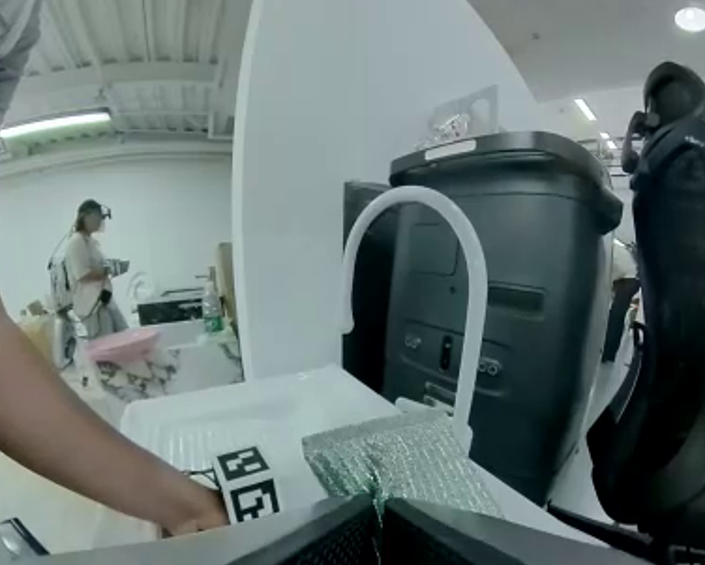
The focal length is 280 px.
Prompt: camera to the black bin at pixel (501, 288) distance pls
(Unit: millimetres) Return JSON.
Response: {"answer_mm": 548}

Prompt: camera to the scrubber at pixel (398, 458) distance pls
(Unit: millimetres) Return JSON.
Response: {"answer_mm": 105}

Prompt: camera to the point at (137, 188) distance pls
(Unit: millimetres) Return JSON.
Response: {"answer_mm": 3202}

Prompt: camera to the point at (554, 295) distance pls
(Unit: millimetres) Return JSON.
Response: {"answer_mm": 474}

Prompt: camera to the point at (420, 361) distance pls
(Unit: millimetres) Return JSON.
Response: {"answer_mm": 717}

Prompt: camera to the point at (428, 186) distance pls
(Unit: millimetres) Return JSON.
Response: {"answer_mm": 705}

